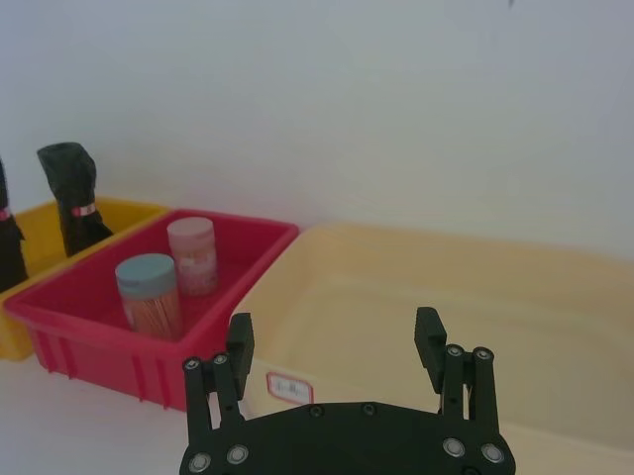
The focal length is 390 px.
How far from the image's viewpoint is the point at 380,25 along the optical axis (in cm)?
37.0

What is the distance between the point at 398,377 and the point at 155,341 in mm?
203

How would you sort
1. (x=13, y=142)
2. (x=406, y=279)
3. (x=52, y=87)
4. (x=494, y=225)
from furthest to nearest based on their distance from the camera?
(x=13, y=142)
(x=52, y=87)
(x=406, y=279)
(x=494, y=225)

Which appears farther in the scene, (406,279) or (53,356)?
(406,279)

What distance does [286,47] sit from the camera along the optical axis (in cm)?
40.4

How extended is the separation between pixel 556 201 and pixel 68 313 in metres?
0.485

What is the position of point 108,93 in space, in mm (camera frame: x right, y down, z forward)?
(-264, -181, 485)

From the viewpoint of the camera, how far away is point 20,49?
0.495 metres

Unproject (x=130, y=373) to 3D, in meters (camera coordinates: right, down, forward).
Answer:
(-0.146, 0.106, 0.300)

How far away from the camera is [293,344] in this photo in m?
0.374

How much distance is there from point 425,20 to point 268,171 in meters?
0.228

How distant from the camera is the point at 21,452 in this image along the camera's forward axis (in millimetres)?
275

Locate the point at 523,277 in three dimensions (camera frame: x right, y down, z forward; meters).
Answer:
(0.215, 0.042, 0.407)

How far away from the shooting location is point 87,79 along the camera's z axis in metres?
0.485

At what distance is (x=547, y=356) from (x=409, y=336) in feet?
0.402

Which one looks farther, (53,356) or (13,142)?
(13,142)

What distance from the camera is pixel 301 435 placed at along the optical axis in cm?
10.6

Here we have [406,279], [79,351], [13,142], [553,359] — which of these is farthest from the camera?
[13,142]

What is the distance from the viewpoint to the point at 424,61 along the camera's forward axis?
0.372 metres

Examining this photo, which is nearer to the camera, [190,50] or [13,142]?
[190,50]

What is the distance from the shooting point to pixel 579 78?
1.125 ft

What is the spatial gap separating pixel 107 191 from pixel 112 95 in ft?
0.442

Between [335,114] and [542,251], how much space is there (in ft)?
0.848
